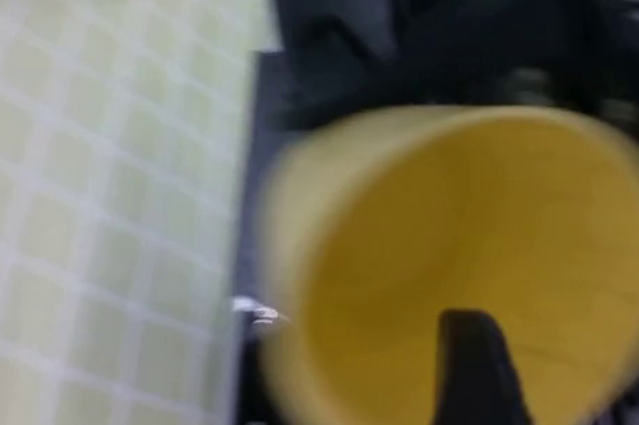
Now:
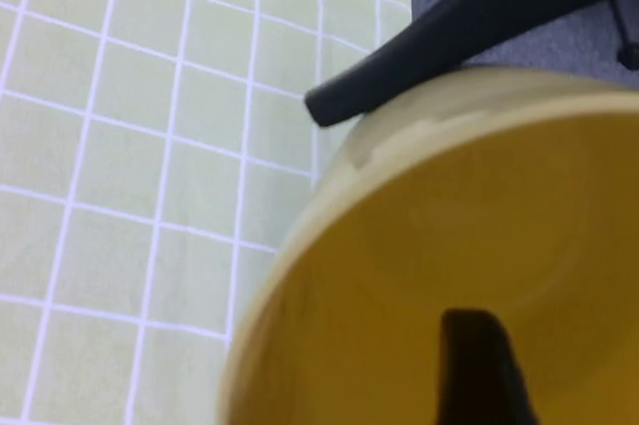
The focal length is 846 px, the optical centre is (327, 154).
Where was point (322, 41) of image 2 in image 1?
[171, 121]
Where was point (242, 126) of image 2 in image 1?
[94, 177]
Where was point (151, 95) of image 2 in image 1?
[19, 134]
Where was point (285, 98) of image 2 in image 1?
[134, 162]
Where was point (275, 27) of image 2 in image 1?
[133, 102]
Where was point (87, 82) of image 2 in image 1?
out of view
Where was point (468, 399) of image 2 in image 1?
on the gripper
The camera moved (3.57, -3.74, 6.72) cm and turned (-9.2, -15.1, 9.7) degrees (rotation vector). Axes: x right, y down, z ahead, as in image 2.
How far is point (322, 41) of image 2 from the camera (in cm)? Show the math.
In image 1: (171, 121)
Lens distortion: small
With the camera's turn undone = (171, 121) rotated by (9.2, 15.1, -9.7) degrees = (380, -8)
Shift in x = 380 - 322 = 58 px
Pixels from centre = 380 - 327 = 53 px
Depth = (focal length * move right - pixels from centre * move ahead) / shift = (846 * 3.57 - 53 * 6.72) / 58 = (3020.22 - 356.16) / 58 = 2664.06 / 58 = 45.9 cm
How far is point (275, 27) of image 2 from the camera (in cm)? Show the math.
In image 1: (133, 102)
Lens distortion: small
With the camera's turn undone = (133, 102) rotated by (9.2, 15.1, -9.7) degrees = (340, -19)
Shift in x = 340 - 275 = 65 px
Pixels from centre = 340 - 327 = 13 px
Depth = (focal length * move right - pixels from centre * move ahead) / shift = (846 * 3.57 - 13 * 6.72) / 65 = (3020.22 - 87.36) / 65 = 2932.86 / 65 = 45.1 cm
